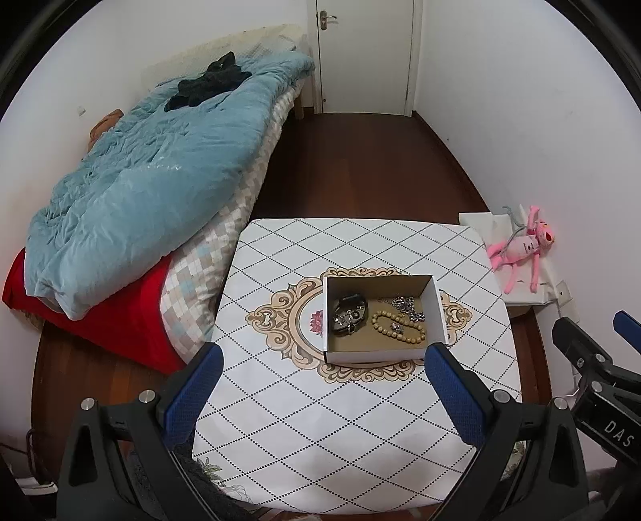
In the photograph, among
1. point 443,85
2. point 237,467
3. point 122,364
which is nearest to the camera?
point 237,467

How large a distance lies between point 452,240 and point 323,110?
2068 mm

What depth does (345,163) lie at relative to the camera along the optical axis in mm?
1450

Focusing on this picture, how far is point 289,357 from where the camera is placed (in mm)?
384

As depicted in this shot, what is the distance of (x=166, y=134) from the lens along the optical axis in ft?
2.348

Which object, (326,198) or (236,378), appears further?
(326,198)

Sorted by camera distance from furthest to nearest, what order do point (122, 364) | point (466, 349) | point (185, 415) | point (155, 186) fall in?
point (122, 364) → point (155, 186) → point (466, 349) → point (185, 415)

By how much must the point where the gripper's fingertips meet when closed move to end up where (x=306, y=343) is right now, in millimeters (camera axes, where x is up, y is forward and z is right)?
(-83, 265, -26)

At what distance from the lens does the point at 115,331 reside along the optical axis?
1.428 ft

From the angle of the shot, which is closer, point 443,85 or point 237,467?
point 237,467

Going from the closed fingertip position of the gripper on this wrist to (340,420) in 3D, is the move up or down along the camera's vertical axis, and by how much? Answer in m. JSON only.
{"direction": "down", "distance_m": 0.189}

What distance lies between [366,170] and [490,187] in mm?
748

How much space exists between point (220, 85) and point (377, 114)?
1530 mm

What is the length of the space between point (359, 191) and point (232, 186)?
2.857 ft

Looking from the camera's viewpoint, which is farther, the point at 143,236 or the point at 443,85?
the point at 443,85

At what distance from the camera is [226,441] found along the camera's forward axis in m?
0.302

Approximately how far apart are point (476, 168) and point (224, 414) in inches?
62.07

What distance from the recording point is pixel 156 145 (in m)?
0.694

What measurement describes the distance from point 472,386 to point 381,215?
118.8 cm

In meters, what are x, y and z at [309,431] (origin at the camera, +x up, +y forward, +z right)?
(-0.240, 0.315, -0.019)

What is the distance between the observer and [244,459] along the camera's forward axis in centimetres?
28.7

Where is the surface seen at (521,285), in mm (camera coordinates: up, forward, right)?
(-48, 699, 747)

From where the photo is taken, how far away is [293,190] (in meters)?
1.311

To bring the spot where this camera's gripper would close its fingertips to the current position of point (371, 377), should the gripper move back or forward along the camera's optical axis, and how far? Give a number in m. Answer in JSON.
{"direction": "forward", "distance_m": 0.228}

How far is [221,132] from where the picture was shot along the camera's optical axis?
551 millimetres

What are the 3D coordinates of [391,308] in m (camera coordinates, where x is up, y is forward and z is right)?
(-0.065, 0.422, 0.122)

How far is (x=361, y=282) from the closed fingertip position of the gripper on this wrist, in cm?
26.8
